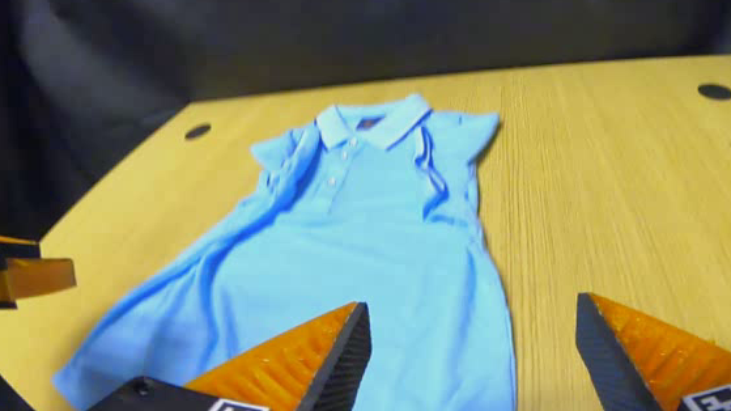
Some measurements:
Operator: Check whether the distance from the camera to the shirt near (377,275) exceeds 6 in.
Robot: Yes
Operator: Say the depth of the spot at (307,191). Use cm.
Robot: I'd estimate 47.2 cm.
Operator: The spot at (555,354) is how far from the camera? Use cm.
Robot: Roughly 23.7 cm.
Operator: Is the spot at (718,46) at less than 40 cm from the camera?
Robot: No
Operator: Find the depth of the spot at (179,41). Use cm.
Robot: The camera is 72.3 cm from the spot at (179,41).
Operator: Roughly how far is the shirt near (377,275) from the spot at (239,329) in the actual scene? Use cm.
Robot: They're about 12.8 cm apart.
